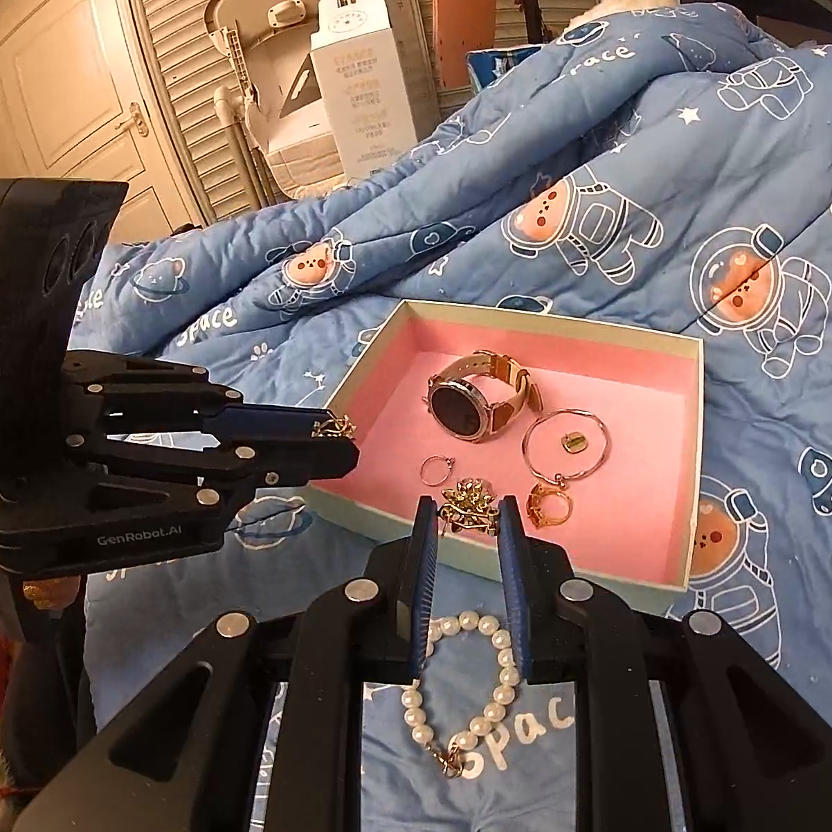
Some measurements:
What would you say the width of the watch is (cm)? Roughly is fine. Answer: 6 cm
Q: distance between the box at (356, 59) and the gold charm at (540, 493) (cm)? Roughly is fine. Answer: 55 cm
